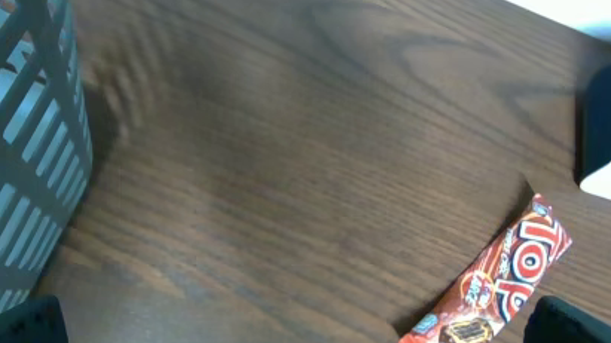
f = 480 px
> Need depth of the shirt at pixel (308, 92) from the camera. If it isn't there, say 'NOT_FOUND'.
NOT_FOUND
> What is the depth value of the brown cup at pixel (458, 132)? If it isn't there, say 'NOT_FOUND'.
NOT_FOUND
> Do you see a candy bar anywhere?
yes
